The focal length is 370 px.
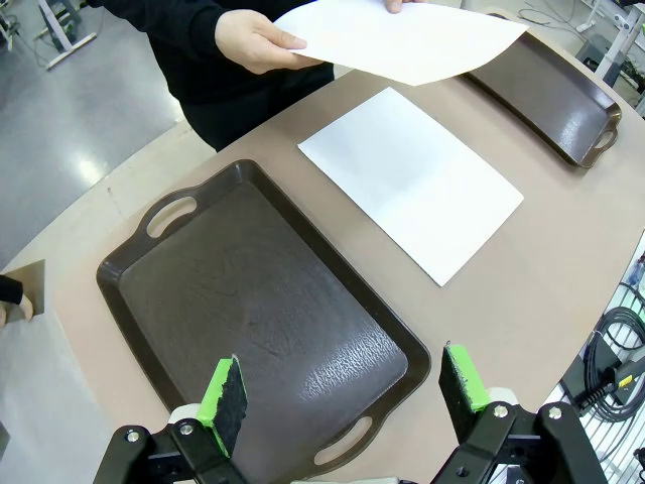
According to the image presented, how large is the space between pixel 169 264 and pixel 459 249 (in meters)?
0.402

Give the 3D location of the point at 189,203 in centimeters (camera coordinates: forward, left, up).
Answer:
(50.7, 18.9, 5.9)

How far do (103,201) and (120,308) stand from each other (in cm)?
142.3

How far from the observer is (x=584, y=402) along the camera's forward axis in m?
0.494

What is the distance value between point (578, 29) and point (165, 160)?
3245 mm

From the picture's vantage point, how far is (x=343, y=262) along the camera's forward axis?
45.2cm

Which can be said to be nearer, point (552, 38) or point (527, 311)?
point (527, 311)

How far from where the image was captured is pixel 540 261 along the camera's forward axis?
0.467 meters

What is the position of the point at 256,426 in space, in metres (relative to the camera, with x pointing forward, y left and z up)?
(0.395, 0.076, -0.218)

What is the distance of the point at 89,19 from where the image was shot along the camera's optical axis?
7.796 ft

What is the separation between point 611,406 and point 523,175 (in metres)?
0.477

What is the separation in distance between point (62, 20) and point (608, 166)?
389.4cm

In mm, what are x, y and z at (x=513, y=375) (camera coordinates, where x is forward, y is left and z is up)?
(408, -254, -172)

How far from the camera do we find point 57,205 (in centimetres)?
159.2

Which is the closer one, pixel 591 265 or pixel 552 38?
pixel 591 265

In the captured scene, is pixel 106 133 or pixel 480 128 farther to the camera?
pixel 106 133

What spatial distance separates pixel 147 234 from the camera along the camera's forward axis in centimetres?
48.4

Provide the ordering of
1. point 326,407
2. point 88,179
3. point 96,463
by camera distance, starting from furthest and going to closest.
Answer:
point 88,179 > point 96,463 > point 326,407

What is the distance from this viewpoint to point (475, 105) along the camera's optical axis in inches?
22.99

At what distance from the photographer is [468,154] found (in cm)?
54.1

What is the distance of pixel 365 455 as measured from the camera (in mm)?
380

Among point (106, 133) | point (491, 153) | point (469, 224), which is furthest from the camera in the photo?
point (106, 133)

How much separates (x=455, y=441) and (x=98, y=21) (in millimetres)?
3623
